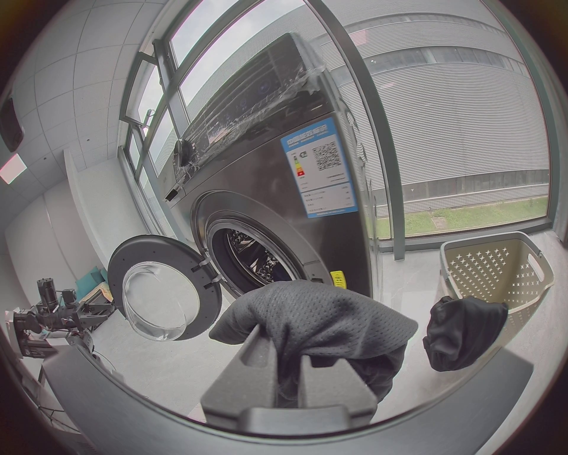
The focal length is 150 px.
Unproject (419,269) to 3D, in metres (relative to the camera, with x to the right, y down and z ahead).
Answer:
(0.742, 0.236, 0.651)

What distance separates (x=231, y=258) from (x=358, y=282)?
43.2cm

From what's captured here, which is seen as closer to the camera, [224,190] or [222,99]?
[222,99]

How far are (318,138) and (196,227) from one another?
424mm

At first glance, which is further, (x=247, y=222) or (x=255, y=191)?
(x=247, y=222)

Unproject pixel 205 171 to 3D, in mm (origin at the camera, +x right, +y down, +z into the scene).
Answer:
(-151, -108, 269)

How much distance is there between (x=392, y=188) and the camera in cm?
64.9

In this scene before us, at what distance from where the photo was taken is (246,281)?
20.96 inches

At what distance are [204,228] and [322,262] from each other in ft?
1.127

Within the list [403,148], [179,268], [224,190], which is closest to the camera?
[224,190]

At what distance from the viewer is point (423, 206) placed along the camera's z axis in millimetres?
722

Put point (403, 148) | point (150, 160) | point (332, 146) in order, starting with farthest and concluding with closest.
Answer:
point (150, 160) → point (403, 148) → point (332, 146)

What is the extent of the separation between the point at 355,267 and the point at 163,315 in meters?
0.651

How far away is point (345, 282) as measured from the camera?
23.5 cm

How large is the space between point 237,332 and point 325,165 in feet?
0.596

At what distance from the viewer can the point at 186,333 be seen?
0.474 m

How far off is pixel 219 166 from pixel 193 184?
11.7cm

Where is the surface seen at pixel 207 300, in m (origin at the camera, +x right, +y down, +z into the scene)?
(-0.280, 0.271, 0.496)

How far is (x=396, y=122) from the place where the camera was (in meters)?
0.603

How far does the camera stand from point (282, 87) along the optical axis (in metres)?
0.132

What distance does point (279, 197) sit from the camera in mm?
220

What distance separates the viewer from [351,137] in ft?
0.502

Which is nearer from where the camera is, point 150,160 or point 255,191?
point 255,191
